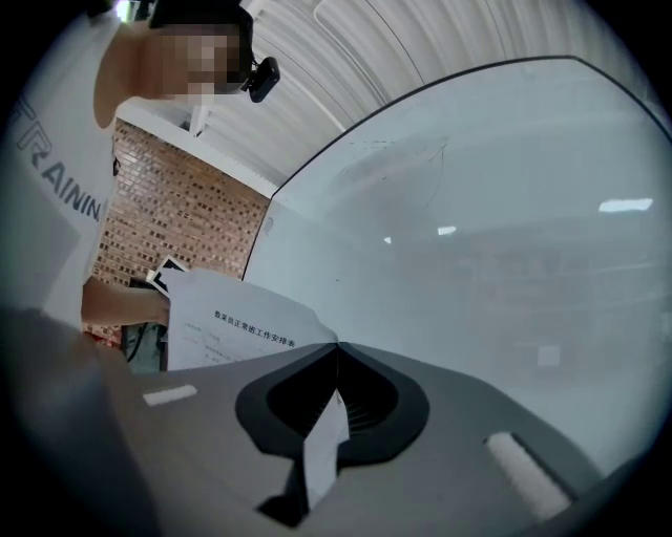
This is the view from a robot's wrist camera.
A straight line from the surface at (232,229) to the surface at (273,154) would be 99 cm long.
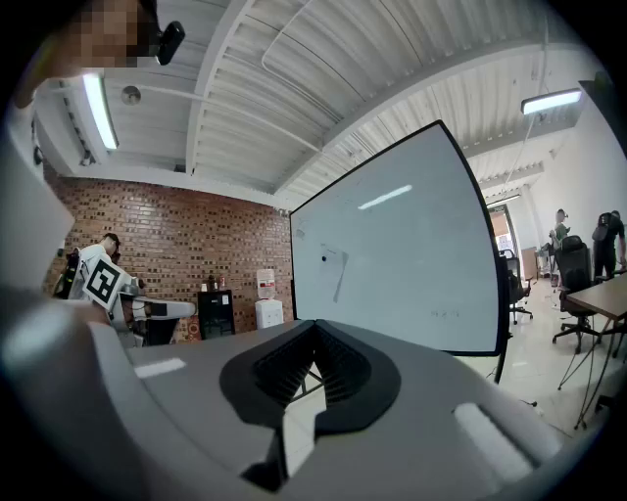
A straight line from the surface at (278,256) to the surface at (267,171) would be 138 cm long.
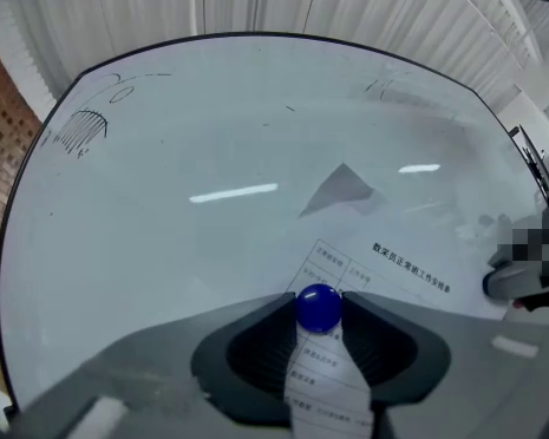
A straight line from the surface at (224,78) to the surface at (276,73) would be 7 cm long.
